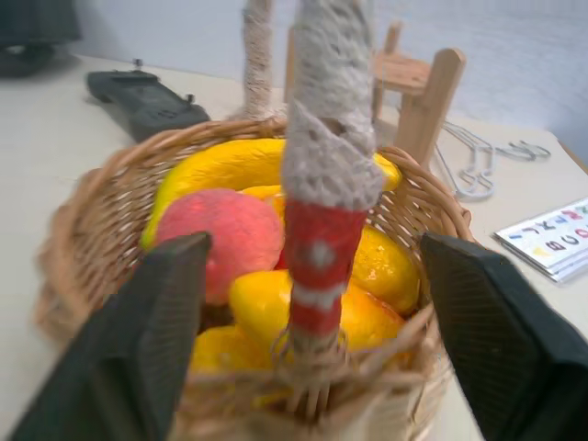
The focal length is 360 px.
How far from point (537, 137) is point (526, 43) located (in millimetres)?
159

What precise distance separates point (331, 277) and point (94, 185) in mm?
165

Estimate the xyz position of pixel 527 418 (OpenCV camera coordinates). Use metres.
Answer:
(0.041, 0.034, 0.062)

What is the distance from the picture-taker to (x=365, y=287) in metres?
0.201

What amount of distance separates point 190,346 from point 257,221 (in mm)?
108

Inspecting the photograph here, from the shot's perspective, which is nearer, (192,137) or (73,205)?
(73,205)

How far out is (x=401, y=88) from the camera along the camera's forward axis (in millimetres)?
426

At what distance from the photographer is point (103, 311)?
6.4cm

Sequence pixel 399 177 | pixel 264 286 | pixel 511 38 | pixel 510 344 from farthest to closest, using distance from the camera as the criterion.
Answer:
pixel 511 38
pixel 399 177
pixel 264 286
pixel 510 344

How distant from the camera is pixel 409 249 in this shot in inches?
9.24

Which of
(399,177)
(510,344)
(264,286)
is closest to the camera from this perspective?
(510,344)

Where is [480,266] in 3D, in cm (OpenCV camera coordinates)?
(3.9, 0.9, 7.3)

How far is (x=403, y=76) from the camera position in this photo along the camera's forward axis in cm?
44.5

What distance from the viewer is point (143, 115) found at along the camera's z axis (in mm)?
436

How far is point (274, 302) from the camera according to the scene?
0.500 ft

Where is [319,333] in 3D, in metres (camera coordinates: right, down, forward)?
(0.008, 0.028, 0.090)

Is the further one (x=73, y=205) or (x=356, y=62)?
(x=73, y=205)

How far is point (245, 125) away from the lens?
270mm

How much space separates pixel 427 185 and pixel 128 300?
19.9cm

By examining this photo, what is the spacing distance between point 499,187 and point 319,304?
17.75 inches

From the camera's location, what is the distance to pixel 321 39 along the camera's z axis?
6.9 centimetres

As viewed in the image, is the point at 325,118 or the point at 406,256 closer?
the point at 325,118
